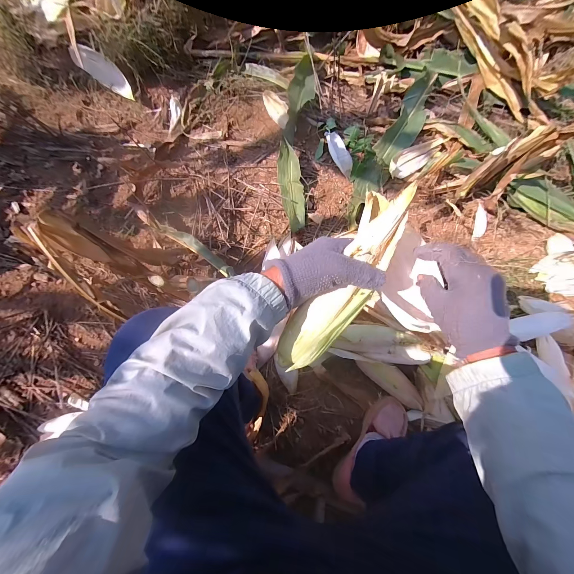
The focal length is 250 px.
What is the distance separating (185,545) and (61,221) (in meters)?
0.454

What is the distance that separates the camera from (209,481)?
11.32 inches

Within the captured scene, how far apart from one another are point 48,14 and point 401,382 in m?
1.485

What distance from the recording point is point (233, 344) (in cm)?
22.0

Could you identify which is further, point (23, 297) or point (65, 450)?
point (23, 297)

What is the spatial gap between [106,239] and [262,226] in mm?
413

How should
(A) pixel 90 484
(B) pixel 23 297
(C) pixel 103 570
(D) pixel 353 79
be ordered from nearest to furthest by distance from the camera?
1. (C) pixel 103 570
2. (A) pixel 90 484
3. (B) pixel 23 297
4. (D) pixel 353 79

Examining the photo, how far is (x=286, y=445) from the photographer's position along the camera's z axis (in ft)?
1.943

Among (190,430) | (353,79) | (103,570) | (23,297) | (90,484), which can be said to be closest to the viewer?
(103,570)

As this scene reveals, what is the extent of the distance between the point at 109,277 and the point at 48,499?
75.4cm

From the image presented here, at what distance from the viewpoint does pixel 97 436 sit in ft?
0.588

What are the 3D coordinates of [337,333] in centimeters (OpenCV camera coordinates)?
(5.7, 5.2, 28.4)

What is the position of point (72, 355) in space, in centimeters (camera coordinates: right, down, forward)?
(-55.6, 17.7, 65.5)

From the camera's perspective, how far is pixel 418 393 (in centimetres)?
59.3

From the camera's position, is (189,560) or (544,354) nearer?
(189,560)

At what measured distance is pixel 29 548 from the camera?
0.129 meters

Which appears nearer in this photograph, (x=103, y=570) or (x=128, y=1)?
(x=103, y=570)

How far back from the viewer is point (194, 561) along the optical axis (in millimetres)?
258

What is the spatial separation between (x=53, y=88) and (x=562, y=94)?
1.673m

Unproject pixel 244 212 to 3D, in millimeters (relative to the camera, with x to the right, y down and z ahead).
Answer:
(-131, -229, 778)

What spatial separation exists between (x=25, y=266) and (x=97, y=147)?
0.435m

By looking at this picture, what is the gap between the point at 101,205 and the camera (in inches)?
31.13

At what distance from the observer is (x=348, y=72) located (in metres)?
0.961
